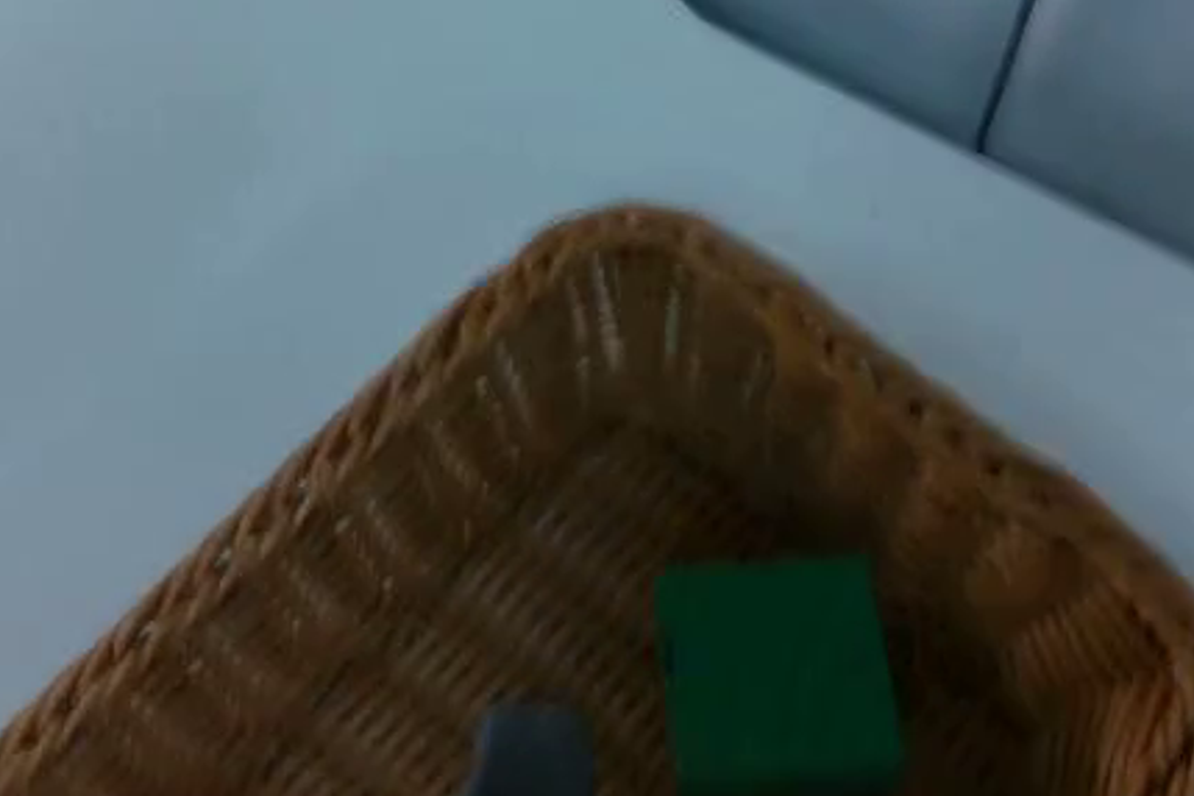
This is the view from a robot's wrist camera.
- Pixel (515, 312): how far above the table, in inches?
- 2.5 in.
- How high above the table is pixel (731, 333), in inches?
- 2.1 in.
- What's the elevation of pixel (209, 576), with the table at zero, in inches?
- 2.4 in.
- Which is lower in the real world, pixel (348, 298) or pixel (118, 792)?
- Pixel (348, 298).
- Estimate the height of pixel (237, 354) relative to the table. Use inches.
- 0.0 in.
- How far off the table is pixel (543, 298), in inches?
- 2.5 in.
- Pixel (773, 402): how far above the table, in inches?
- 1.6 in.
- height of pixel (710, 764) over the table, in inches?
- 2.5 in.
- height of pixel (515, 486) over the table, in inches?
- 0.6 in.
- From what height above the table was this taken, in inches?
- 16.9 in.
